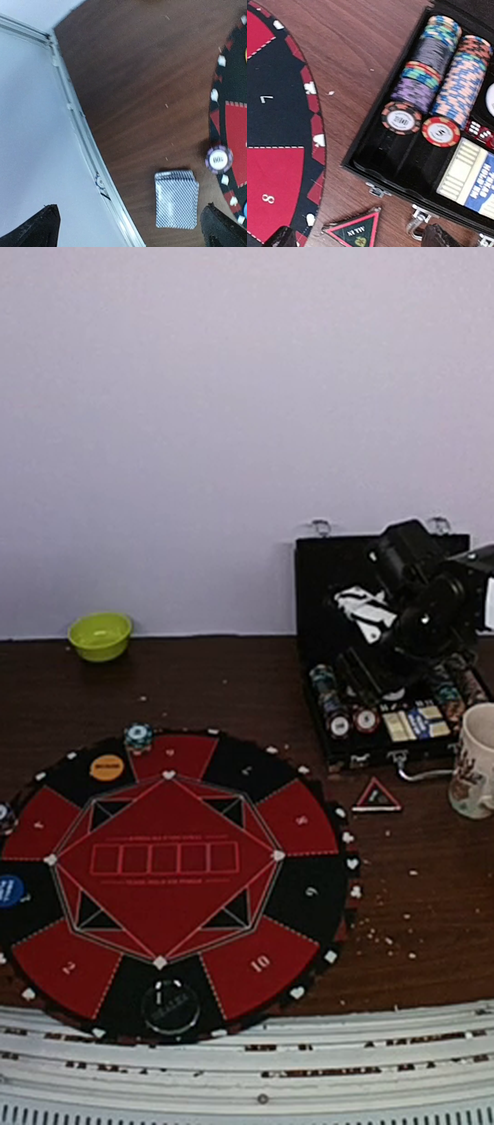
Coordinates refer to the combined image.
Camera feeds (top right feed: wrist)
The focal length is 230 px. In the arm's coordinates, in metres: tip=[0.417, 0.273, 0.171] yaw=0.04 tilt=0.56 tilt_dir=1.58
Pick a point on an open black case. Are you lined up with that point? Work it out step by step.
Open black case: at (408, 177)
Going straight down, the gripper lands at: (356, 185)
Offset right in the picture ~ 0.056 m
Offset up in the picture ~ 0.008 m
Picture right, in the arm's axes = (cos(yaw), sin(yaw)) = (cos(0.04), sin(0.04)) = (0.999, 0.040)
Picture up, in the arm's axes = (-sin(yaw), cos(yaw)) = (-0.040, 0.999)
Move = offset right * picture right + offset up * picture up = 0.056 * (0.999, 0.040) + 0.008 * (-0.040, 0.999) = (0.056, 0.010) m
Goal = tip + move = (0.417, 0.273) + (0.056, 0.010) = (0.473, 0.283) m
Length of the move = sqrt(0.056**2 + 0.010**2) = 0.057 m
Lined up (within 0.02 m)? 0.057 >= 0.02, so no
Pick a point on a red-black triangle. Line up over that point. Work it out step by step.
Red-black triangle: at (356, 232)
Going straight down, the gripper lands at: (356, 185)
Offset right in the picture ~ -0.001 m
Offset up in the picture ~ -0.052 m
Picture right, in the arm's axes = (cos(yaw), sin(yaw)) = (cos(0.04), sin(0.04)) = (0.999, 0.040)
Picture up, in the arm's axes = (-sin(yaw), cos(yaw)) = (-0.040, 0.999)
Move = offset right * picture right + offset up * picture up = -0.001 * (0.999, 0.040) + (-0.052) * (-0.040, 0.999) = (0.001, -0.052) m
Goal = tip + move = (0.417, 0.273) + (0.001, -0.052) = (0.418, 0.221) m
Length of the move = sqrt(0.001**2 + (-0.052)**2) = 0.052 m
Lined up before the move (within 0.02 m)? 0.052 >= 0.02, so no
